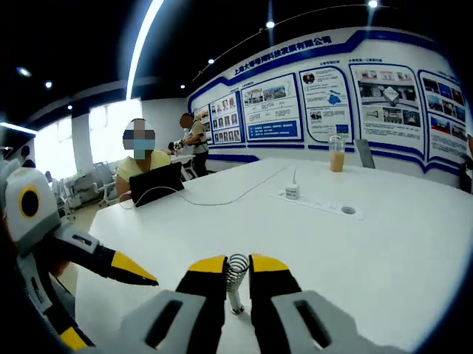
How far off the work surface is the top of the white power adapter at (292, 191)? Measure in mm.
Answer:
Around 41 mm.
